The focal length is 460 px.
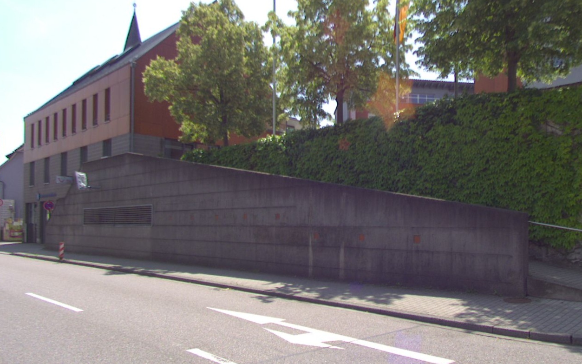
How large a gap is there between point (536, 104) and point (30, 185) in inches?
1484

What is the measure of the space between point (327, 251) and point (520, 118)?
5396mm

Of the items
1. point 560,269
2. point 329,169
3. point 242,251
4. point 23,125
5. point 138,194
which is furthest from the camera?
point 23,125

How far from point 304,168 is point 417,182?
4555 millimetres

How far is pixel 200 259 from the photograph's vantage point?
1550 centimetres

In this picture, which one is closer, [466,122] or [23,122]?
[466,122]

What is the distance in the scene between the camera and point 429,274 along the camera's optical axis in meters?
9.13

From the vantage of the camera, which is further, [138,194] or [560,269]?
[138,194]

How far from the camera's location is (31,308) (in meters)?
8.64

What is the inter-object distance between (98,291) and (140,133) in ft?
51.1

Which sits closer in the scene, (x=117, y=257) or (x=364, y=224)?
(x=364, y=224)

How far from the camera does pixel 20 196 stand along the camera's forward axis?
4493 cm

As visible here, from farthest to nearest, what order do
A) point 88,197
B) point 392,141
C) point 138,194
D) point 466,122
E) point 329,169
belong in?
point 88,197
point 138,194
point 329,169
point 392,141
point 466,122

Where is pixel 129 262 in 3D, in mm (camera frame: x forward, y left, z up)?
(19113, 6327, -3146)

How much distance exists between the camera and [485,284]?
8178 millimetres

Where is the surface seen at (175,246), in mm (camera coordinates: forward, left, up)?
(16792, 3988, -2226)

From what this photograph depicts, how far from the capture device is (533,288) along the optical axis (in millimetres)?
7594

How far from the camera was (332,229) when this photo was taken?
442 inches

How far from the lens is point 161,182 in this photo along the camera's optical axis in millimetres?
17806

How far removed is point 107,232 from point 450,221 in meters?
16.6

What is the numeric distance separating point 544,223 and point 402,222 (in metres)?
3.04

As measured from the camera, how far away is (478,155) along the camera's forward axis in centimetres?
1075

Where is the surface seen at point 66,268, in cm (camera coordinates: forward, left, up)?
(1822, 827, -317)
